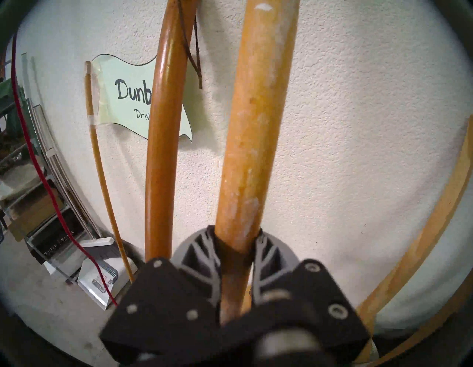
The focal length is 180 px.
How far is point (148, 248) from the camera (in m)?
0.196
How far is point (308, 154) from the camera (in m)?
0.229
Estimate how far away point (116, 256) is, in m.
0.803
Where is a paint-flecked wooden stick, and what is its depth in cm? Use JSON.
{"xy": [270, 27], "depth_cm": 6.1}
